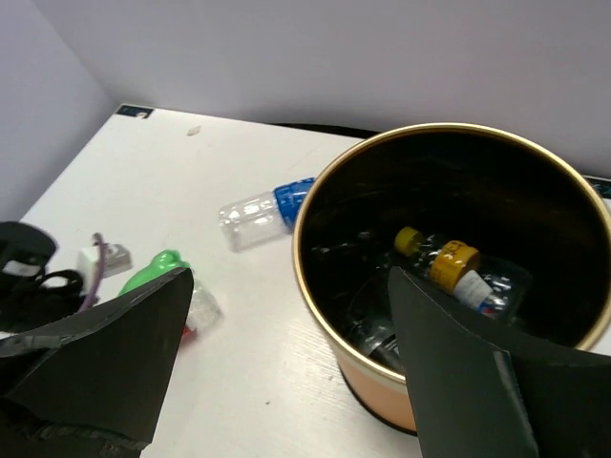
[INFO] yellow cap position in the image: [408, 240]
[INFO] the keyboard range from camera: not found
